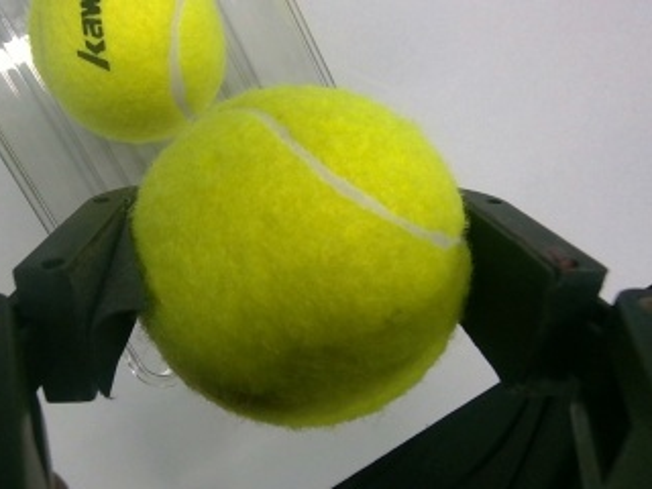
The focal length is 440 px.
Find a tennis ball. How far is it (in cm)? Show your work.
Location: (127, 53)
Endpoints: (37, 71), (223, 71)
Span in pixels = 223 - 37 = 186 px
Real span ≈ 6.1 cm
Distance from the camera = focal length * real span / span in pixels = 440 * 6.1 / 186 = 14.4 cm
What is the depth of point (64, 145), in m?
0.194
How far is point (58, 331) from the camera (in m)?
0.073
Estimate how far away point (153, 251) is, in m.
0.084
